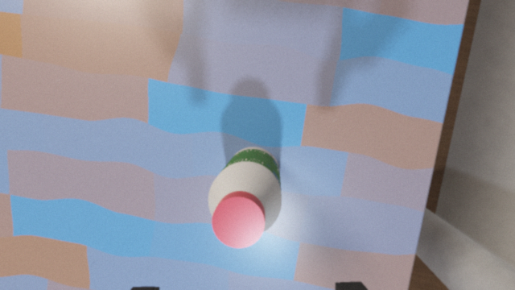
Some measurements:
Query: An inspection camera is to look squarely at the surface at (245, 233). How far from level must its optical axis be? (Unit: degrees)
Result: About 90 deg.
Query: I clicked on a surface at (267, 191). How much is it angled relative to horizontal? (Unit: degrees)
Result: About 66 deg.
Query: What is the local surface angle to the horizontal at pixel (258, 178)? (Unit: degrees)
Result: About 66 deg.
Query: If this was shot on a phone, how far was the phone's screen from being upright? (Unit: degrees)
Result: About 82 deg.
